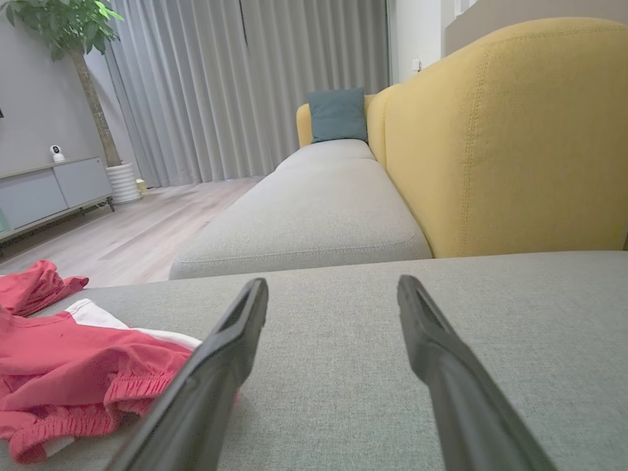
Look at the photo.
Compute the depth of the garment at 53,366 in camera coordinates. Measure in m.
approx. 0.247 m
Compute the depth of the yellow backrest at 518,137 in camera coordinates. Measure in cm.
approx. 47.3 cm
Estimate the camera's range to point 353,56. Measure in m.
approx. 3.432 m
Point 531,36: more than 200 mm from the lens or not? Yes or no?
yes
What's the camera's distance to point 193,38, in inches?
approx. 138.1 in
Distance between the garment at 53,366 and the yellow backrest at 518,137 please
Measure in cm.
approx. 60.8 cm
